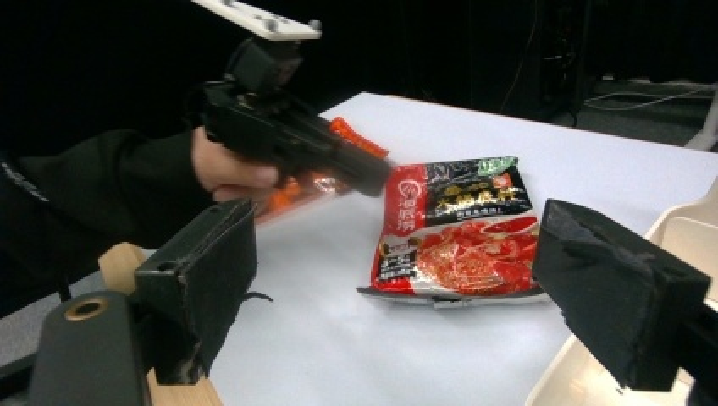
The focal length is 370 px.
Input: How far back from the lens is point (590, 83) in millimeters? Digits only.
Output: 1957
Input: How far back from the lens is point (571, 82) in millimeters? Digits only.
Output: 1665
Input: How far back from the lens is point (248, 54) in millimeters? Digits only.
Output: 236
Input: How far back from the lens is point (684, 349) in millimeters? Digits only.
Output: 62
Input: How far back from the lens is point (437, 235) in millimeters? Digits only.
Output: 322
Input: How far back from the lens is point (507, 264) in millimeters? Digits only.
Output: 273
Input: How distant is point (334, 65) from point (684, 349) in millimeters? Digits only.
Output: 1500
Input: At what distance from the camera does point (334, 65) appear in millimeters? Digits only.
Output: 1444
